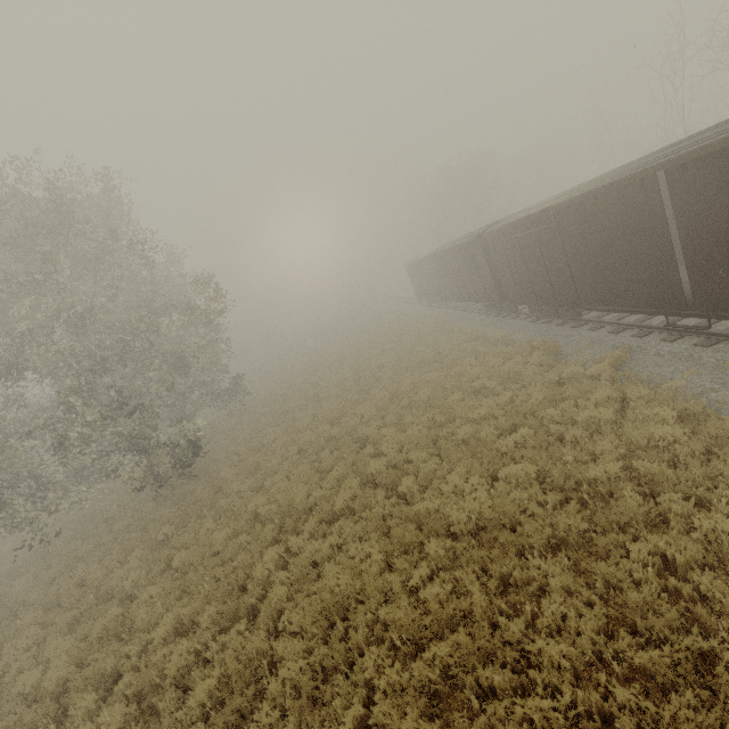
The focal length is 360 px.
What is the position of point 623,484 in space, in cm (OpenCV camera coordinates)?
(496, 230, 698)

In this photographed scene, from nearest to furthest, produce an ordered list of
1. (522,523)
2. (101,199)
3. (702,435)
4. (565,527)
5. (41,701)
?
1. (565,527)
2. (522,523)
3. (702,435)
4. (41,701)
5. (101,199)

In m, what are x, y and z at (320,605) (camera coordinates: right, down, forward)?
(-0.85, 4.69, 7.09)

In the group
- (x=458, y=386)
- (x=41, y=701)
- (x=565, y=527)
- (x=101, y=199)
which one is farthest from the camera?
(x=101, y=199)

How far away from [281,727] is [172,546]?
29.0 feet

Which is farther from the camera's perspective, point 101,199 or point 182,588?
point 101,199

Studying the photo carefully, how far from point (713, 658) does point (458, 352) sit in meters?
14.6

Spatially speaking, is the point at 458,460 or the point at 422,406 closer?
the point at 458,460

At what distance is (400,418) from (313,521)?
588cm

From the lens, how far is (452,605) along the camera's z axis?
5.85m

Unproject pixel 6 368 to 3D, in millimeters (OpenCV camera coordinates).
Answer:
(-12147, 135, 12359)

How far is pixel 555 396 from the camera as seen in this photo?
36.0 ft

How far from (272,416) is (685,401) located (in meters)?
19.9

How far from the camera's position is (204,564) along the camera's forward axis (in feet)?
33.0

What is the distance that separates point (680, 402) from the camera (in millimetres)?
7996

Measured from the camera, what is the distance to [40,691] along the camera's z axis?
8344mm

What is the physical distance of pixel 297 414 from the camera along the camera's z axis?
2031cm

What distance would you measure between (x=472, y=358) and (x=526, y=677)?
42.2 feet

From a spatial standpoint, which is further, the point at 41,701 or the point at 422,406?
the point at 422,406

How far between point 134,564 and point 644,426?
15.0 metres

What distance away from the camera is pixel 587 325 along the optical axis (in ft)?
47.0

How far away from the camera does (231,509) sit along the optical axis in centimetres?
1332

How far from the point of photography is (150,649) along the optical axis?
823cm
